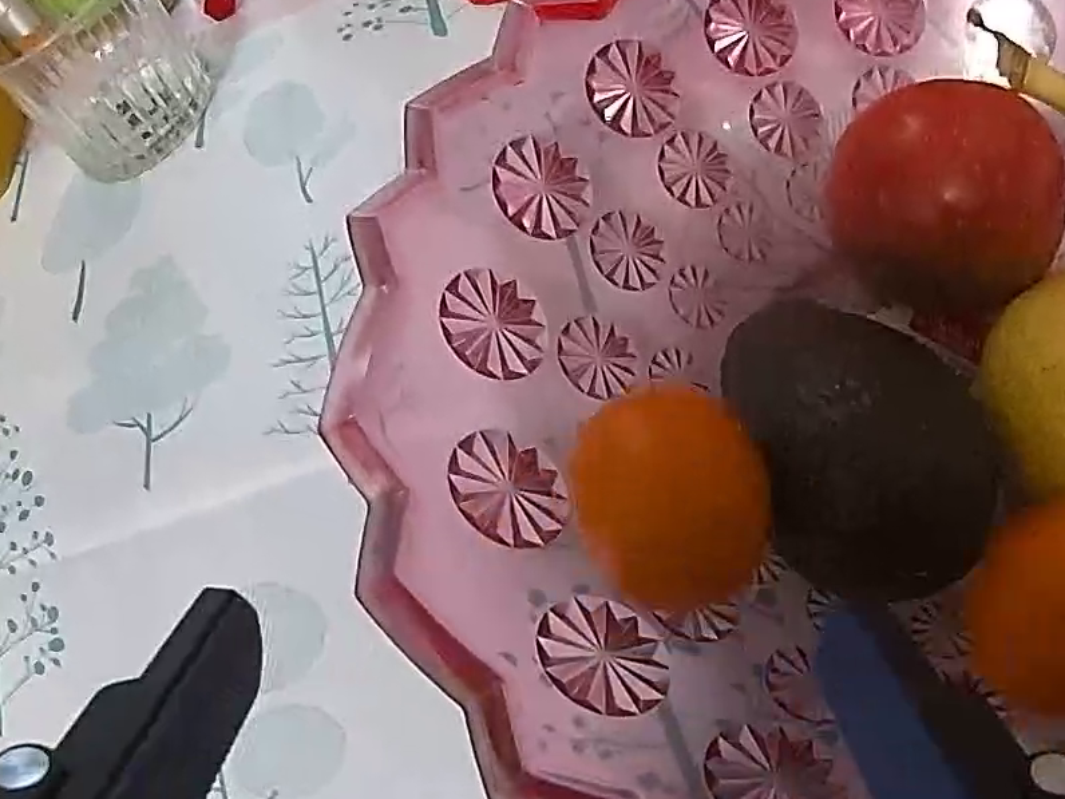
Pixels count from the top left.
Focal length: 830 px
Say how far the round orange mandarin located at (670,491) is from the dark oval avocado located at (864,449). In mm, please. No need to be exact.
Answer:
41 millimeters.
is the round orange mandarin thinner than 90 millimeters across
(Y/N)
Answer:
Y.
